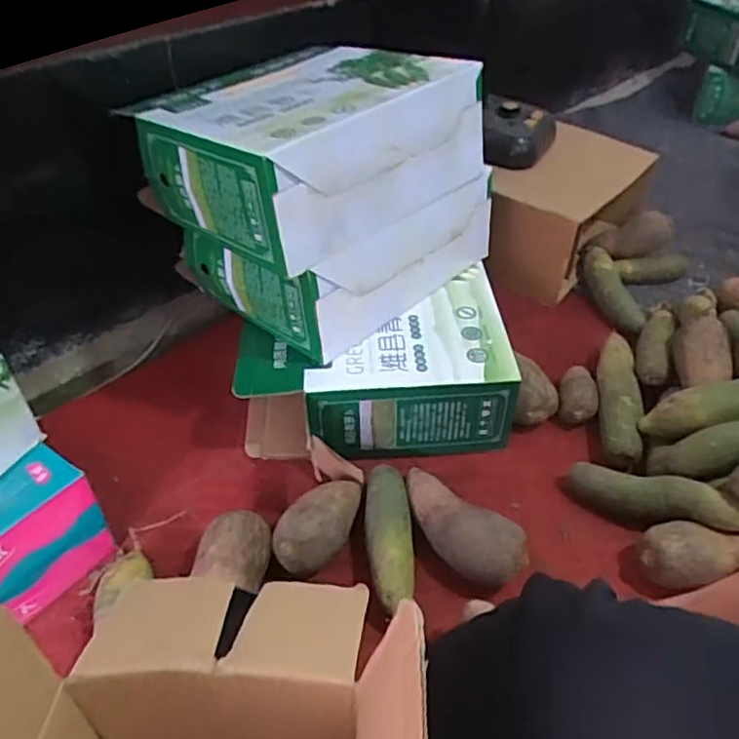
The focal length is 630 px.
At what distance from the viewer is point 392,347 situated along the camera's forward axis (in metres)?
0.845

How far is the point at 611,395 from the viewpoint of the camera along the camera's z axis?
89.7cm

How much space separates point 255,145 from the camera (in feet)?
2.113

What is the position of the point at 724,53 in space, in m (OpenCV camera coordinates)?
(0.925, -0.824, 1.646)

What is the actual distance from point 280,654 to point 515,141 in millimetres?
1094

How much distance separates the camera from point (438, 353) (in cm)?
84.0

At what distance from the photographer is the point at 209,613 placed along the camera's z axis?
341 mm

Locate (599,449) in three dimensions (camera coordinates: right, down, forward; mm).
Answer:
(314, 110, 864)

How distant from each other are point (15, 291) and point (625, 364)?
110.5 cm

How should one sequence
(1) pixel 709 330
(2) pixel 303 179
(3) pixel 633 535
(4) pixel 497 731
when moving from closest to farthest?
1. (4) pixel 497 731
2. (2) pixel 303 179
3. (3) pixel 633 535
4. (1) pixel 709 330

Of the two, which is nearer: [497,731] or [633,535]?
[497,731]

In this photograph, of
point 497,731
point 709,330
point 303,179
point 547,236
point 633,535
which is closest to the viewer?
point 497,731

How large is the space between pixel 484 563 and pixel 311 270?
37.9cm

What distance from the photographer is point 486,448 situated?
867 mm

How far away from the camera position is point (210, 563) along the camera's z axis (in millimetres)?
668

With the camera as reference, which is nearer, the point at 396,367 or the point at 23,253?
the point at 396,367

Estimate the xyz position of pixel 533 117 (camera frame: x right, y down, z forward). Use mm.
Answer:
(309, -474, 1190)

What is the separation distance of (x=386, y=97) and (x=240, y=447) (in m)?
0.485

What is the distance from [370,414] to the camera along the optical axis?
0.806 m

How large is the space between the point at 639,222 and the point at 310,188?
2.510ft

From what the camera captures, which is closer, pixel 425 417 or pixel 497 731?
pixel 497 731

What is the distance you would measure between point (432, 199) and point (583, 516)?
458 mm

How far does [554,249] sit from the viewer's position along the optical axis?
110.4 centimetres
